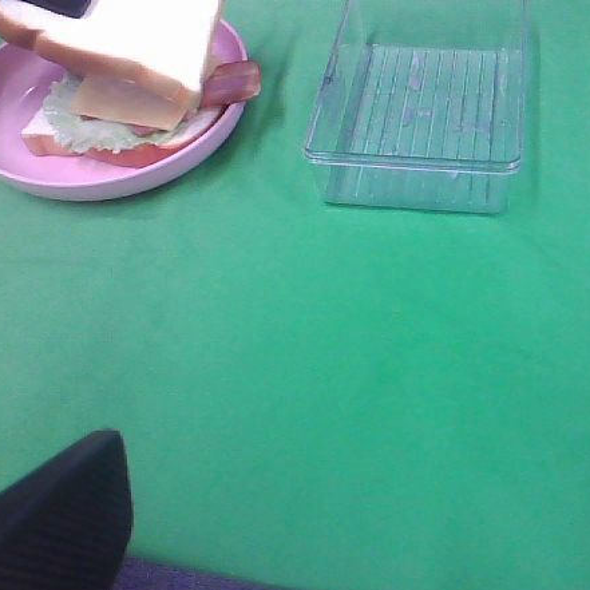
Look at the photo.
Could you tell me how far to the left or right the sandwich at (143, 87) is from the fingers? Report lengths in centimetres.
Left 14.0 cm.
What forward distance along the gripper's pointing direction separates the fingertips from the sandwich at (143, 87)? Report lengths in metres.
About 0.361 m.
